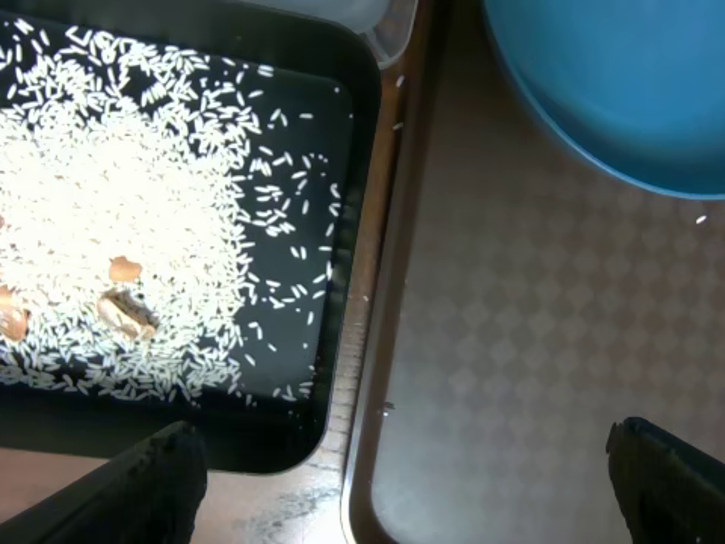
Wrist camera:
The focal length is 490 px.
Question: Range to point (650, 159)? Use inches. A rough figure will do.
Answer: 9 in

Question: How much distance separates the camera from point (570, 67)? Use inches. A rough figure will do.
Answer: 9 in

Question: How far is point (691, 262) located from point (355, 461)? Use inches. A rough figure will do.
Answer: 8 in

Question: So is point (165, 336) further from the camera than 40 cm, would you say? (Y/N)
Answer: N

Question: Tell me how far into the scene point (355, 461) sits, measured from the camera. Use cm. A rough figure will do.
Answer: 25 cm

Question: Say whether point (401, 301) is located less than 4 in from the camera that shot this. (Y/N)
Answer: N

